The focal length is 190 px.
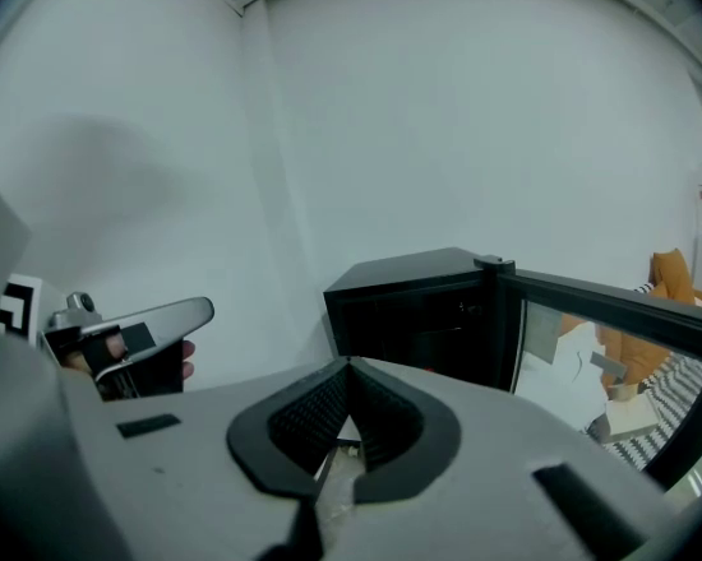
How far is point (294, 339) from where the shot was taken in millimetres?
807

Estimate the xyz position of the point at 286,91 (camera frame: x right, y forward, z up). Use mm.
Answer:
(-286, 601, 833)

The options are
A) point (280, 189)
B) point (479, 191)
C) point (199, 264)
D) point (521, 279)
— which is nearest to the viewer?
point (521, 279)

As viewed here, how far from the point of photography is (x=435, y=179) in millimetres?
595

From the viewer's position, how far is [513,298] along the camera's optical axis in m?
0.279

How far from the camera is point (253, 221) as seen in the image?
65.8 cm

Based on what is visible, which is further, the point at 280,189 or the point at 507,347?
the point at 280,189

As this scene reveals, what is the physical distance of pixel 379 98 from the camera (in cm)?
55.0

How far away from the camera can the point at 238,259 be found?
58.1 cm

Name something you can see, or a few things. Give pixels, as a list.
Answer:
- fridge [430,314]

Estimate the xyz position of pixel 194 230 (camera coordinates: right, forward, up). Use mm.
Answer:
(-438, 439, 134)

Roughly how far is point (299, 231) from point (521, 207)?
0.860 metres

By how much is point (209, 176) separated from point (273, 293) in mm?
478

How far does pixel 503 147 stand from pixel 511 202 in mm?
208

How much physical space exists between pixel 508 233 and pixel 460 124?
1.447 feet

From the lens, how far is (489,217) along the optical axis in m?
0.587

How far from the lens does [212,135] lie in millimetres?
477

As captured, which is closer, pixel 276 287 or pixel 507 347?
pixel 507 347
